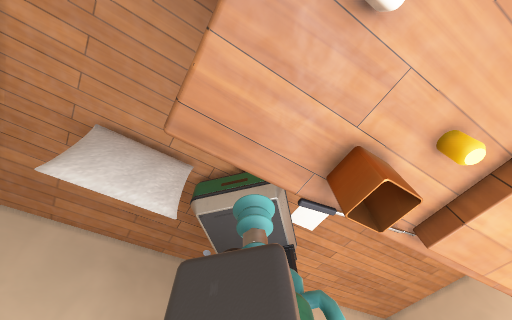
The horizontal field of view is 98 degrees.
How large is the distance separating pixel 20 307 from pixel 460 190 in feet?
5.69

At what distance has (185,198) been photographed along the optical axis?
134.5 cm

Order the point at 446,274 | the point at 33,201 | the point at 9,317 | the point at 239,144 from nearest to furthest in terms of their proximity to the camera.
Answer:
the point at 239,144
the point at 9,317
the point at 33,201
the point at 446,274

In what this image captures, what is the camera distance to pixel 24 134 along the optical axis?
1.08 metres

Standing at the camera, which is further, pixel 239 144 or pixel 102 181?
pixel 102 181

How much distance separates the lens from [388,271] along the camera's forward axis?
73.93 inches

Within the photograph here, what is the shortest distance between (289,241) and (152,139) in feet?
2.95

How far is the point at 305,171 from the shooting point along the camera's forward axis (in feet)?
1.25

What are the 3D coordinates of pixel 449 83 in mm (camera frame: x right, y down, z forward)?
(269, -106, 311)

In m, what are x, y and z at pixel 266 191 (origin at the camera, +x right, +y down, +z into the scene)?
(0.050, 0.149, 1.062)

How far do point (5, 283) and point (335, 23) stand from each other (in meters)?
1.71

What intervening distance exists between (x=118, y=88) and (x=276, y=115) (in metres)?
0.95

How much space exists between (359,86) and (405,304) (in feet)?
9.12

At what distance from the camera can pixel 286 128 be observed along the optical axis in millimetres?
337

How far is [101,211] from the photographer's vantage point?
1.37 metres

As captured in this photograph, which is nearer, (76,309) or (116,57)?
(116,57)

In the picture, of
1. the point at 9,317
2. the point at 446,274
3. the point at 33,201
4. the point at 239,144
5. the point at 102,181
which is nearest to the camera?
the point at 239,144

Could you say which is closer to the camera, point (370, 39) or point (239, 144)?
point (370, 39)

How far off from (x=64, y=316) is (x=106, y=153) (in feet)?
2.92

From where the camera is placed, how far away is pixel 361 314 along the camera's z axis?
7.307 feet

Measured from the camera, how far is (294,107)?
320 millimetres

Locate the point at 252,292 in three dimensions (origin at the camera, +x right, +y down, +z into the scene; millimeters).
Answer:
(-1, 31, 53)

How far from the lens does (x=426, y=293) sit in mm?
2112
